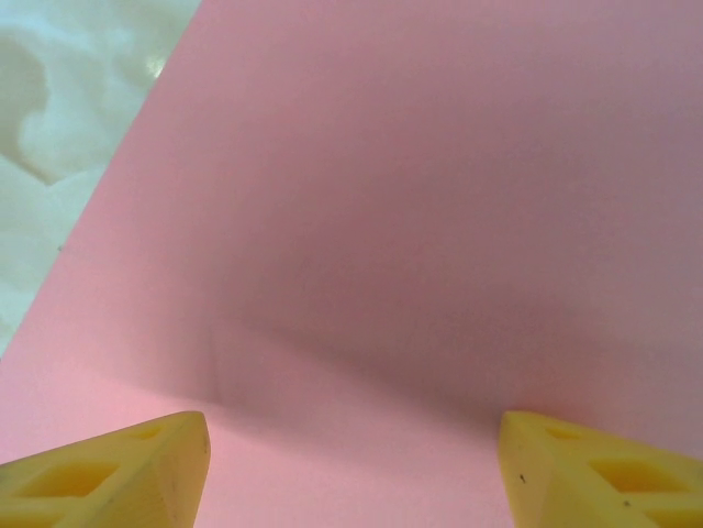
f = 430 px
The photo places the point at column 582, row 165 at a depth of 78 mm.
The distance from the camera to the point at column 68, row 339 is 103 mm.
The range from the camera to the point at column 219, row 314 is 96 mm.
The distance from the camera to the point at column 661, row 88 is 73 mm.
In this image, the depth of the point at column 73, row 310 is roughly 101 mm.
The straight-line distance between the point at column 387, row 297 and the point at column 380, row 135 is 32 mm.
